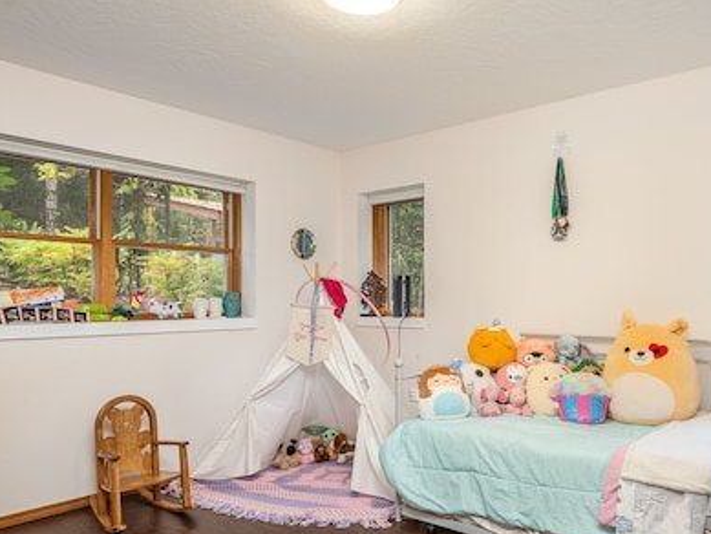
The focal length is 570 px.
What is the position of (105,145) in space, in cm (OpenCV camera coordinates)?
(-146, -71, 370)

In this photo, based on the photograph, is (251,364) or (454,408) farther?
(251,364)

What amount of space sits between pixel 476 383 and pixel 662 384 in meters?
1.05

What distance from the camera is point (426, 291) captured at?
4293 mm

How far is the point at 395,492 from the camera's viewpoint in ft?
10.0

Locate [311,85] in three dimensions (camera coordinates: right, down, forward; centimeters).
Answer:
(-23, -105, 346)

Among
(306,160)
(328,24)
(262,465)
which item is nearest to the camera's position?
(328,24)

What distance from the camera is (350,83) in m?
3.41

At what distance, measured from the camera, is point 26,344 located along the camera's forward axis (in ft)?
11.2

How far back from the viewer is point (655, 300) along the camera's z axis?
3.03 metres

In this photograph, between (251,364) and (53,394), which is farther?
(251,364)

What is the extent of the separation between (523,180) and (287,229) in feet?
6.14

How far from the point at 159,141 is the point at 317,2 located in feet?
5.93

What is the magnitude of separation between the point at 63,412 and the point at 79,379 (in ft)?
0.65

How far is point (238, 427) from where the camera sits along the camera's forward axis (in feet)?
12.6

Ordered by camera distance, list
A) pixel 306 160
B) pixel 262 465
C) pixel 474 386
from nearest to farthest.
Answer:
pixel 474 386 → pixel 262 465 → pixel 306 160

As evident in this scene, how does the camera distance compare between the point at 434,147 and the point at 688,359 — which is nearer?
the point at 688,359

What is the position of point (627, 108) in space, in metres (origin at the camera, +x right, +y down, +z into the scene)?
(1.60, -0.93, 3.21)

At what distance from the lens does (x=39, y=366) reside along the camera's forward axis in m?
3.43

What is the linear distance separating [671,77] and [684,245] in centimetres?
95

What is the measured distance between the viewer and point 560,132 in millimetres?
3529

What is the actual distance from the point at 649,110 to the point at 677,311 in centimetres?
116

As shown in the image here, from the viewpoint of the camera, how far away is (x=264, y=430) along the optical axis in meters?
3.89
